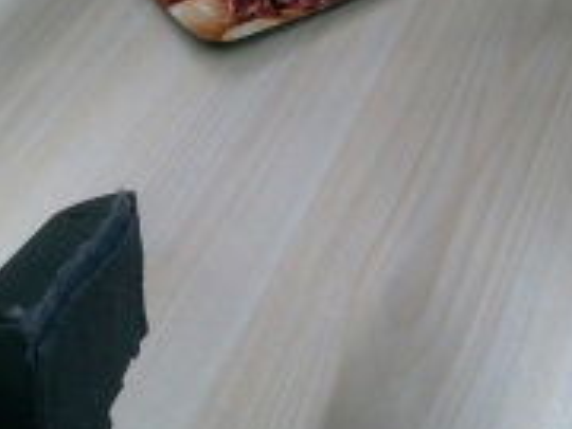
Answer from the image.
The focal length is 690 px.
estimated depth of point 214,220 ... 7.4 in
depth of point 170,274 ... 7.1 in
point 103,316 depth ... 3.3 in
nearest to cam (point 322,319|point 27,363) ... point 27,363
